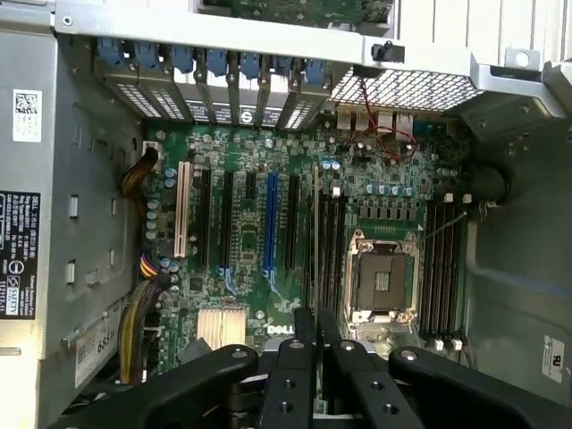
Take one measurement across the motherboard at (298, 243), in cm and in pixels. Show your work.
Real span ≈ 28.0 cm
Edges: (142, 247), (423, 241)
Span in the image = √((423 − 142)² + (247 − 241)²) = 281 px
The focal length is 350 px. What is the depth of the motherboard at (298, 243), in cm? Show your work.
Depth = focal length × real span / span in the image = 350 × 28.0 / 281 = 34.9 cm
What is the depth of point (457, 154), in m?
0.368
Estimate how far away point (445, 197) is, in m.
0.347
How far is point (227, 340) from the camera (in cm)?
33.5
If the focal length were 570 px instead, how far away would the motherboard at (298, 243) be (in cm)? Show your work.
Depth = focal length × real span / span in the image = 570 × 28.0 / 281 = 56.8 cm
